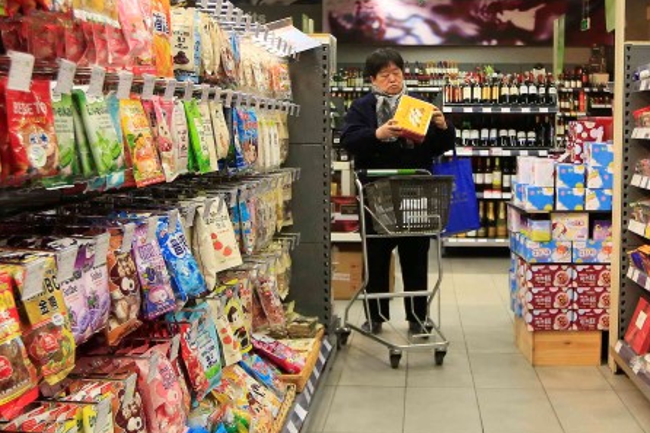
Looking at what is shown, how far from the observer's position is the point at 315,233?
443 centimetres

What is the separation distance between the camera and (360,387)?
4.25m

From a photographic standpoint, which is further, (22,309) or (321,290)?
(321,290)

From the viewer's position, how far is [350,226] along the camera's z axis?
19.7 feet

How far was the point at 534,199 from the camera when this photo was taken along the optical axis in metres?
4.42

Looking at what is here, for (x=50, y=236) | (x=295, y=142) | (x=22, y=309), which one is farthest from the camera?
(x=295, y=142)

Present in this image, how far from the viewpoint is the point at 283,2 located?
497 inches

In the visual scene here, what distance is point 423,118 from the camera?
4547mm

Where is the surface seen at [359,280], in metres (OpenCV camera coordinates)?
(0.28, 0.51, 6.08)

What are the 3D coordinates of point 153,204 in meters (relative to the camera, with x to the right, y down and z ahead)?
(-0.52, -0.04, 2.37)

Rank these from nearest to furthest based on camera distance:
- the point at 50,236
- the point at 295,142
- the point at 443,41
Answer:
the point at 50,236 < the point at 295,142 < the point at 443,41

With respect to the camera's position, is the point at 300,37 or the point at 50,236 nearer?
the point at 50,236

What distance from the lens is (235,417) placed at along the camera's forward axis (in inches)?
104

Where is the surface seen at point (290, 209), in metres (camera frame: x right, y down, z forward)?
(-0.19, -0.04, 4.38)

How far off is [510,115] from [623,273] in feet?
16.6

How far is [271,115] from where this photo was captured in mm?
3678

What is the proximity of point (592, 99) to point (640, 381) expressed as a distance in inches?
251

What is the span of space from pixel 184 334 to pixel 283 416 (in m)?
0.94

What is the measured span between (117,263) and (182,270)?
1.06 feet

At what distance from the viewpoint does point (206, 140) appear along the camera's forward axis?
2.51 metres

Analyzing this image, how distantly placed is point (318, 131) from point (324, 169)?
0.22m

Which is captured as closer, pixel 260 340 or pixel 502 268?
pixel 260 340

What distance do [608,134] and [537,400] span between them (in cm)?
204
